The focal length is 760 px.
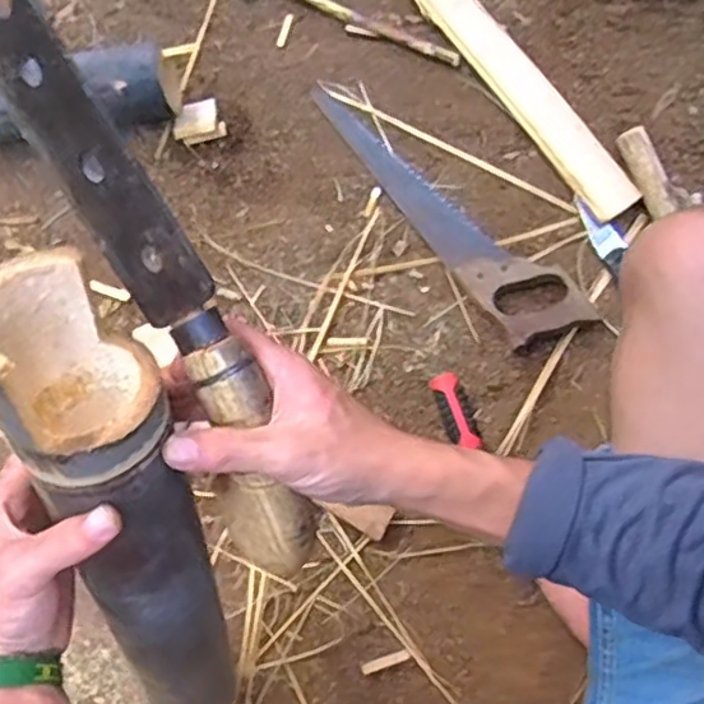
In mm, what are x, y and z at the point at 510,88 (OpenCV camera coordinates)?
(177, -292, 857)

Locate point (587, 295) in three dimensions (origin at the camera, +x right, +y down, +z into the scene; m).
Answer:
(0.248, -0.059, 0.799)

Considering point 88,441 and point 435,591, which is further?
point 435,591

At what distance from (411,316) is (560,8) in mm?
393

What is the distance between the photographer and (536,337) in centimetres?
78.5

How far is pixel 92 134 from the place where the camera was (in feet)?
1.247

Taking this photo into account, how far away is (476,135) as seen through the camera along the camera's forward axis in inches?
34.14

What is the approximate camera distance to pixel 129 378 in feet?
1.329

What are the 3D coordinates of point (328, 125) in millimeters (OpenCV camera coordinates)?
(-28, -265, 903)

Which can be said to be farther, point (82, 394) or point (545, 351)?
point (545, 351)

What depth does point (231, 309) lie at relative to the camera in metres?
0.859

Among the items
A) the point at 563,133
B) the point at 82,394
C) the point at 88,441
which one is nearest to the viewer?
the point at 88,441

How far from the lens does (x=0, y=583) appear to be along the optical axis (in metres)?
0.380

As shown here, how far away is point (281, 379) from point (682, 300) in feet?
0.777

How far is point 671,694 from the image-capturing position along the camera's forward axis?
1.555 feet

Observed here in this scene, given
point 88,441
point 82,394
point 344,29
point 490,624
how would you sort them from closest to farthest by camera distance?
point 88,441
point 82,394
point 490,624
point 344,29

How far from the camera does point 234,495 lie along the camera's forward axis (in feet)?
1.410

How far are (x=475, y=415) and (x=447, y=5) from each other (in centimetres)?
46.9

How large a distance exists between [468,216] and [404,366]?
17.9 centimetres

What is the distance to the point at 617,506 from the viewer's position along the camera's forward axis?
39.8 centimetres

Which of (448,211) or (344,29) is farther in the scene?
(344,29)

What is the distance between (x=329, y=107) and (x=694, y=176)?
0.420m

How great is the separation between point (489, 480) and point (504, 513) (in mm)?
21
